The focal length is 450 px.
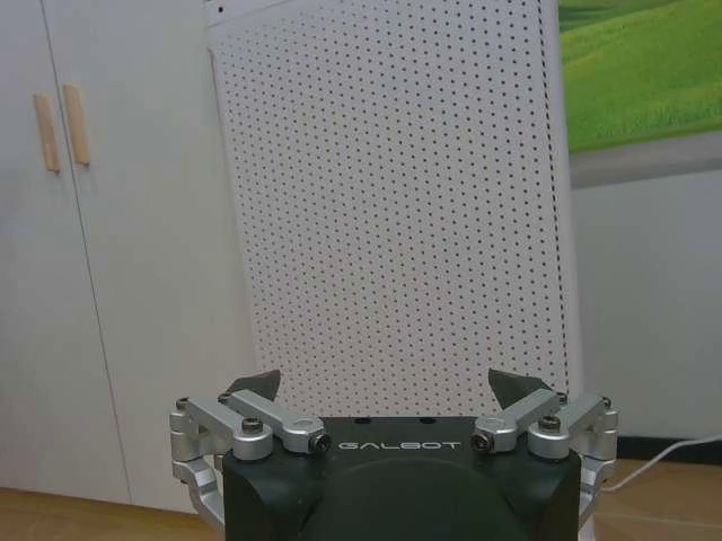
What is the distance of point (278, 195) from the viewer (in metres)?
0.739

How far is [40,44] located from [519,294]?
1.067 m

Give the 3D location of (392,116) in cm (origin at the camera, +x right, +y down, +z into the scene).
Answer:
(4.5, -24.2, 65.8)

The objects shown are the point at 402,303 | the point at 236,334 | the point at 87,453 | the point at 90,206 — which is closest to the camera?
the point at 402,303

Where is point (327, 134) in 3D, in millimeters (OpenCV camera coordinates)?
(-53, -227, 695)

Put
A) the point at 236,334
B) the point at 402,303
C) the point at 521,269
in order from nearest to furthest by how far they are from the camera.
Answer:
1. the point at 521,269
2. the point at 402,303
3. the point at 236,334

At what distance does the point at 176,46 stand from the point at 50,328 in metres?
0.696

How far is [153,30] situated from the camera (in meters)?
0.819

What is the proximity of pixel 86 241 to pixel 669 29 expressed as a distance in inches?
53.05

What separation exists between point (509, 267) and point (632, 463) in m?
0.796

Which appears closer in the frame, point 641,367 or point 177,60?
point 177,60

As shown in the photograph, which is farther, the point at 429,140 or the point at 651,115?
the point at 651,115

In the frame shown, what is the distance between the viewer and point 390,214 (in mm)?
679

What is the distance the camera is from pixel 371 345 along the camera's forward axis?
0.718m

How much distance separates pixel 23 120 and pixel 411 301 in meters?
0.939

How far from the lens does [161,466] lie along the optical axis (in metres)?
0.965

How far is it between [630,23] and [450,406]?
94.8cm

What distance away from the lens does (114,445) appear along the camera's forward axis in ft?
3.300

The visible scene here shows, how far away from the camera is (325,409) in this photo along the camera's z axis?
2.485 ft

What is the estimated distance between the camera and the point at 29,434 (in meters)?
1.100

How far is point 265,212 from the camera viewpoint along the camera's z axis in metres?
0.751

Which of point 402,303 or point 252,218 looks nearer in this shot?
point 402,303

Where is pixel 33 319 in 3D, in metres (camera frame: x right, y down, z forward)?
(-0.772, 0.094, 1.036)
